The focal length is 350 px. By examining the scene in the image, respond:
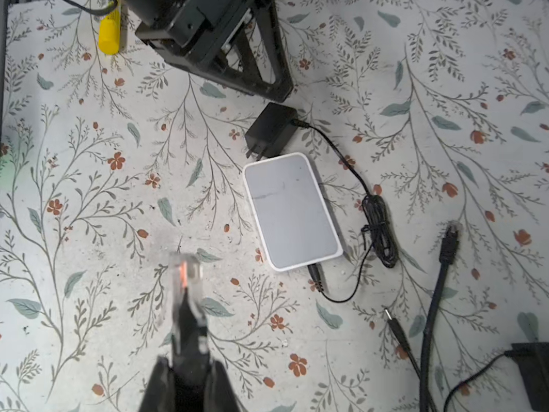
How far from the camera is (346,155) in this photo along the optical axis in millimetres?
406

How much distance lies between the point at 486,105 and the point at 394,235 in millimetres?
197

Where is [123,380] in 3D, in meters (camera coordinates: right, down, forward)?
(-0.132, 0.142, 0.289)

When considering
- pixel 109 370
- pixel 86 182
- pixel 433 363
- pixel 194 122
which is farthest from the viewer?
pixel 194 122

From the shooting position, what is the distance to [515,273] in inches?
15.74

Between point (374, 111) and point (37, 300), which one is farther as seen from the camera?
point (374, 111)

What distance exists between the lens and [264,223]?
13.35 inches

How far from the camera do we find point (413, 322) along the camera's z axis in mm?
364

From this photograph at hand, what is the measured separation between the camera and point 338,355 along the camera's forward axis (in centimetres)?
33.8

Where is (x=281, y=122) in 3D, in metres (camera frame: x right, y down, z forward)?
(0.003, -0.081, 0.365)

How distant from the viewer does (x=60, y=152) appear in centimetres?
33.7

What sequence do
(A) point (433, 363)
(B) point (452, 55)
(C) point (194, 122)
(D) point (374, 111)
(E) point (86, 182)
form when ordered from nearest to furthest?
(E) point (86, 182) → (A) point (433, 363) → (C) point (194, 122) → (D) point (374, 111) → (B) point (452, 55)

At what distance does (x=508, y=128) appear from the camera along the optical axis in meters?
0.457

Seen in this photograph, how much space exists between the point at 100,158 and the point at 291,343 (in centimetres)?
25.8

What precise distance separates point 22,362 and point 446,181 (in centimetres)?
44.9

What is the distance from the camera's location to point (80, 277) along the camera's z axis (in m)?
0.305

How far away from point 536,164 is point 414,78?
0.486 ft

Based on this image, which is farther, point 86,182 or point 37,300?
point 86,182

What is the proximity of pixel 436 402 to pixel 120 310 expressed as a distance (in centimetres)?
28.3

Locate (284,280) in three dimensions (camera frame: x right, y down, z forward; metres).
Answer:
(0.005, 0.066, 0.349)

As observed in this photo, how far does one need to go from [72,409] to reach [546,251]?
0.463 metres

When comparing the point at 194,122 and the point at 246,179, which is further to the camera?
the point at 194,122

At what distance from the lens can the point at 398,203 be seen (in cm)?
40.0
